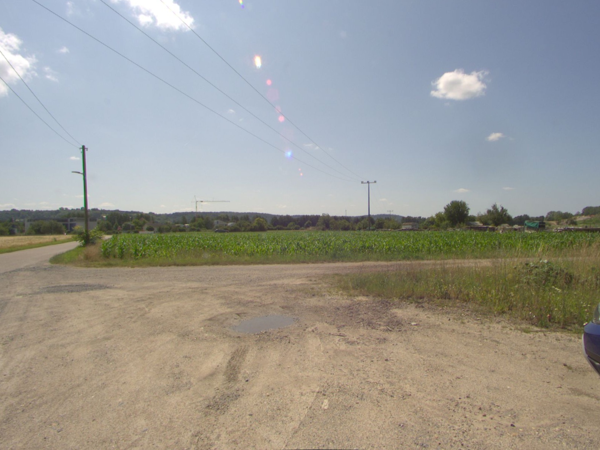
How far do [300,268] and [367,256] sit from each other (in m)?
3.66

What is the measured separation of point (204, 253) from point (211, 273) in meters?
5.81

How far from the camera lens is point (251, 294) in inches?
336

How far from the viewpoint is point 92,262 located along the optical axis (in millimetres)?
15984

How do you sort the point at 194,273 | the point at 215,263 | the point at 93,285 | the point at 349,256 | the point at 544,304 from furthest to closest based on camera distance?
the point at 349,256 > the point at 215,263 > the point at 194,273 > the point at 93,285 > the point at 544,304

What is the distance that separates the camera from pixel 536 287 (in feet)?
22.2

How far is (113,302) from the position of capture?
7.95 m

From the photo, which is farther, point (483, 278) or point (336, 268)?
point (336, 268)

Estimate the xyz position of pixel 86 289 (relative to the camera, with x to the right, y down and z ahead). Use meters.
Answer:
(-5.37, 1.58, 9.58)

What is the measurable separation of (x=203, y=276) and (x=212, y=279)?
1.42 feet

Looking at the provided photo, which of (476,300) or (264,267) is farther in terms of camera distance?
(264,267)

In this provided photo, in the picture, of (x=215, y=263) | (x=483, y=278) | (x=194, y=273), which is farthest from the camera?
(x=215, y=263)

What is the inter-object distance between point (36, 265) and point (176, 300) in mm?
11885

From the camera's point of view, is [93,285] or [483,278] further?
[93,285]

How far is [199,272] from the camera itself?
42.5 feet

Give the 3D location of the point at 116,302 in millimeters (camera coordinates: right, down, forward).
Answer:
(-3875, 1578, 7997)

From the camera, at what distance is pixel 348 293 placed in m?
8.53

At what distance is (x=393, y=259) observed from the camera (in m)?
15.7

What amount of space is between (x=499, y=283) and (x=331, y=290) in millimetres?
3803

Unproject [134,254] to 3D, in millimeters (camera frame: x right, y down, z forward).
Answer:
(-8376, 1440, 19203)

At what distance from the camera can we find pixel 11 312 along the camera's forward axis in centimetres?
687

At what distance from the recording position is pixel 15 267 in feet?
50.6

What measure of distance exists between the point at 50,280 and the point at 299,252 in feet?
30.0
